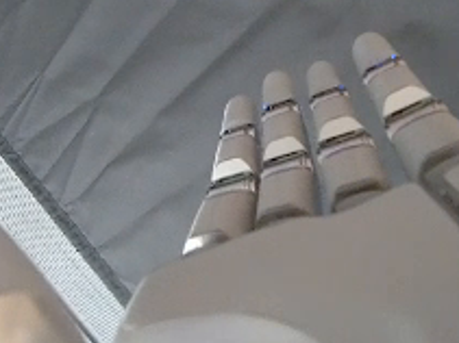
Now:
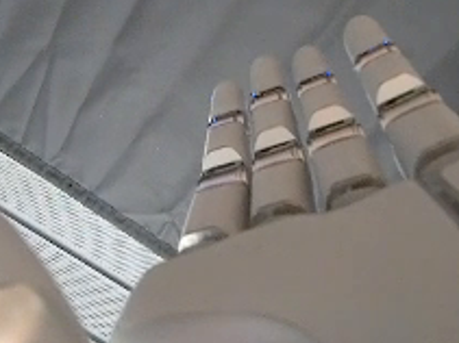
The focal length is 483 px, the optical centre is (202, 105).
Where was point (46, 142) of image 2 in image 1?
[67, 186]
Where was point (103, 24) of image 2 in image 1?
[152, 96]
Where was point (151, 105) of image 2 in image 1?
[177, 184]
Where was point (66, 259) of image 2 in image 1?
hidden
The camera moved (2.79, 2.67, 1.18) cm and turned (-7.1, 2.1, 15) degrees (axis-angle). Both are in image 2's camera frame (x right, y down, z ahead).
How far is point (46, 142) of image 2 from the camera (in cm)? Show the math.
Match in image 1: (67, 186)
Lens distortion: small, but non-square pixels can throw off triangulation
Depth by eye ~ 75.2 cm
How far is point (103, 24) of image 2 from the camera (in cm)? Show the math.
Match in image 1: (152, 96)
Lens distortion: small, but non-square pixels can throw off triangulation
Depth by eye ~ 63.4 cm
